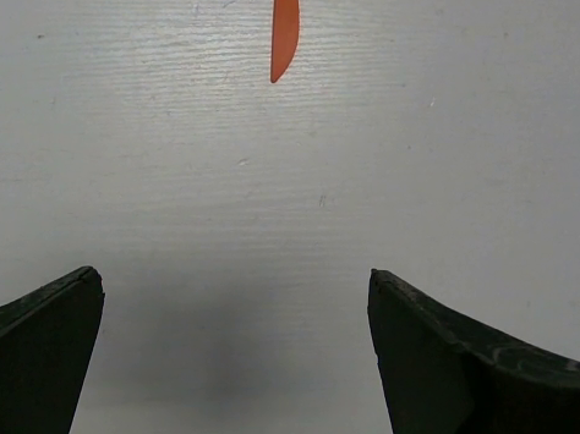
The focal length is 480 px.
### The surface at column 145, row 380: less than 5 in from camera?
no

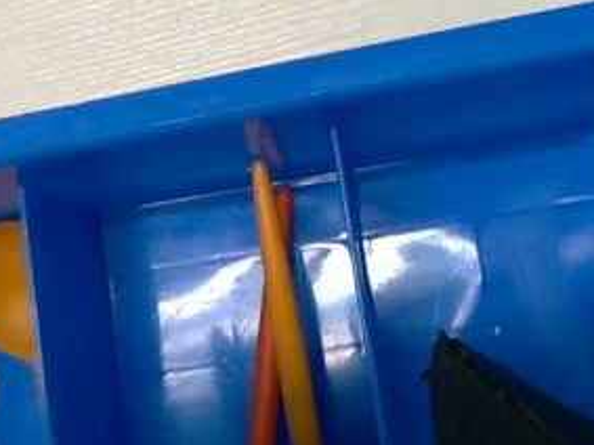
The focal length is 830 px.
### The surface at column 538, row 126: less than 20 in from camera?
yes

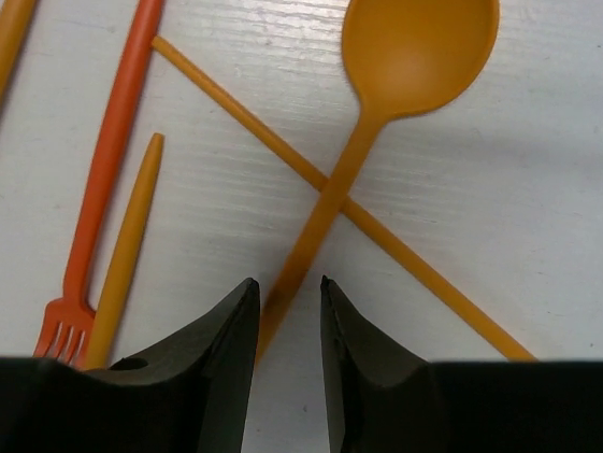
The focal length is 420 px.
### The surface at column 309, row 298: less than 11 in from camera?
yes

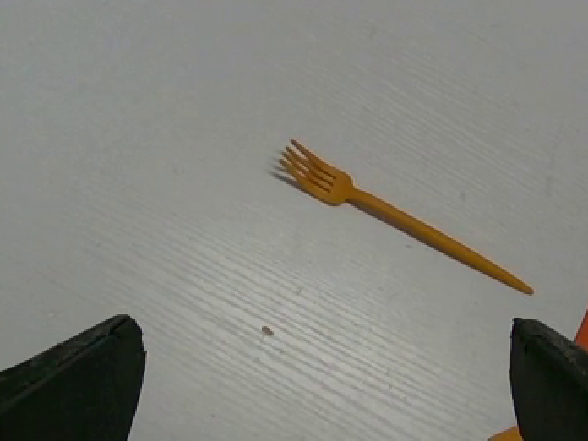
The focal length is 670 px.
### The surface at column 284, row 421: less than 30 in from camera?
yes

